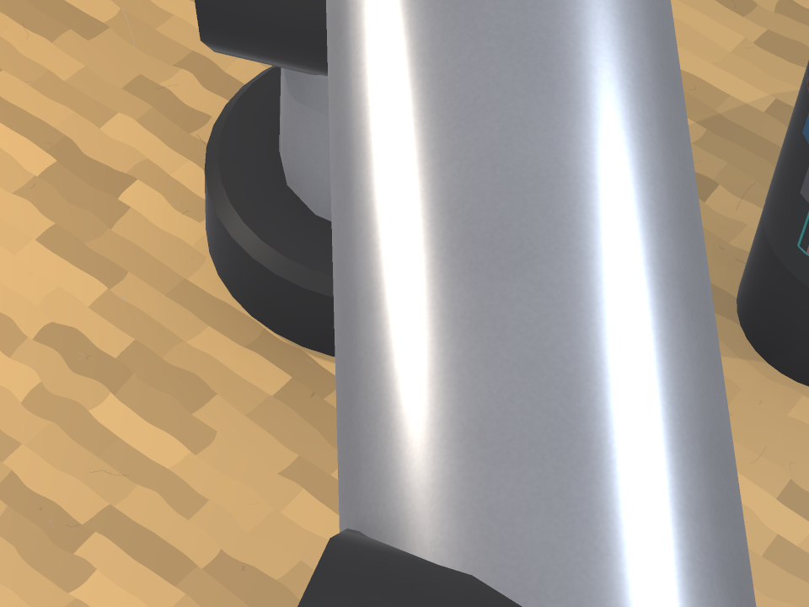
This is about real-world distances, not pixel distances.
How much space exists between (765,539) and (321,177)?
16.0cm

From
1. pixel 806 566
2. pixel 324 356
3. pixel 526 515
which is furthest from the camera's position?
pixel 324 356

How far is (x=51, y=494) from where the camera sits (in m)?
0.543

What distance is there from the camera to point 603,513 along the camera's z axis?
0.274 meters

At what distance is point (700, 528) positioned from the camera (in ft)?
0.919

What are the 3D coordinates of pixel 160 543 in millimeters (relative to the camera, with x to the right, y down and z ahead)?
(-66, 65, 535)

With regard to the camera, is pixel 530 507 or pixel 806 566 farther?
pixel 806 566

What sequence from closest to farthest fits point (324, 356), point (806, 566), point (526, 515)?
point (526, 515), point (806, 566), point (324, 356)

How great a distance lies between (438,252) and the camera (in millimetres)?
299

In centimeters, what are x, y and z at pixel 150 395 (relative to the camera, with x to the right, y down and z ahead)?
(-7.3, 2.7, 56.6)

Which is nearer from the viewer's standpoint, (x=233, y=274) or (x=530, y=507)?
(x=530, y=507)

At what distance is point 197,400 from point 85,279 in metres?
0.057

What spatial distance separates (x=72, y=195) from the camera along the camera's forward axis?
612 millimetres

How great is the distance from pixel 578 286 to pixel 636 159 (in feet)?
0.095

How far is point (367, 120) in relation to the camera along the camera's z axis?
0.323 meters

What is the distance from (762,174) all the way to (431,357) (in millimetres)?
367

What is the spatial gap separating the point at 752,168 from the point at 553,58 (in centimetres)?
33.6

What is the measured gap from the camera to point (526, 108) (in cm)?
30.9

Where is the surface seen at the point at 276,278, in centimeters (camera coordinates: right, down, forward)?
(-3.6, -0.7, 55.8)

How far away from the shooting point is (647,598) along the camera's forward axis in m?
0.268

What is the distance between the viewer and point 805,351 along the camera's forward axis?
573 millimetres
